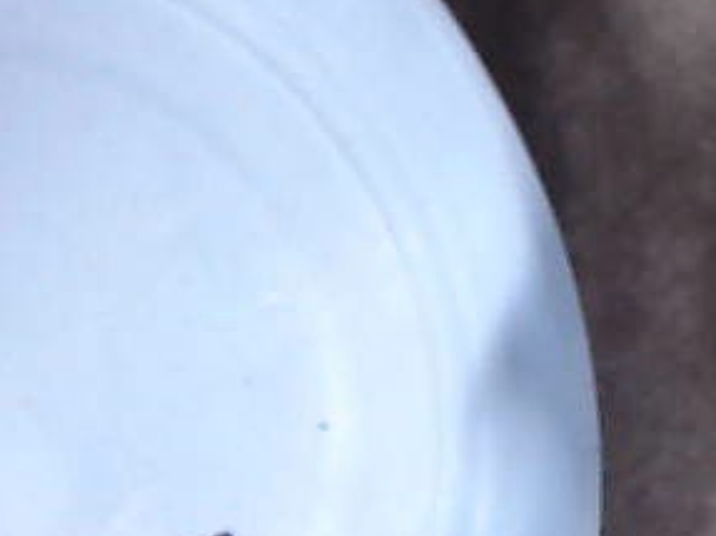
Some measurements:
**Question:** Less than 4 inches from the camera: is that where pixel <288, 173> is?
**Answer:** No

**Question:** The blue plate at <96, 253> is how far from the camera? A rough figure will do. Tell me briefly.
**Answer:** 7 inches.

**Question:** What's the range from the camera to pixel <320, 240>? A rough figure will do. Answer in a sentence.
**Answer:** I'd estimate 7 inches.

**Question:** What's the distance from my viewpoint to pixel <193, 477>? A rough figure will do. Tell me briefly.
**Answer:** Maybe 7 inches.

